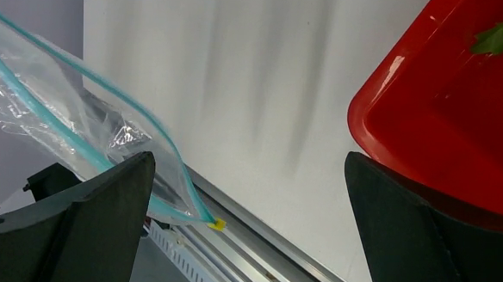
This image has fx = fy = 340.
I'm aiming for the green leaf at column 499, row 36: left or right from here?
right
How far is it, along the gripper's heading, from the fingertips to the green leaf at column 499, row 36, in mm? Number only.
73
